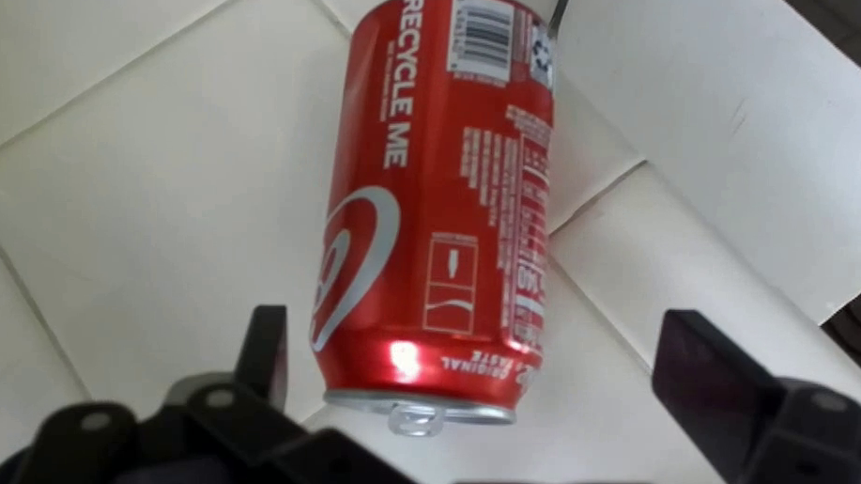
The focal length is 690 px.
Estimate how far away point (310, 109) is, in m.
0.264
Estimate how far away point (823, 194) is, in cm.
34.1
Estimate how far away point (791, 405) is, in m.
0.115
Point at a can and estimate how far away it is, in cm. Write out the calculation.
Pixel: (435, 197)
Edges: (327, 203), (546, 219)
Size in pixels = √((546 - 327)² + (219 - 203)²) = 220 px
Actual size ≈ 6.2 cm
Depth = focal length · actual size / size in pixels = 690 · 6.2 / 220 = 19.4 cm
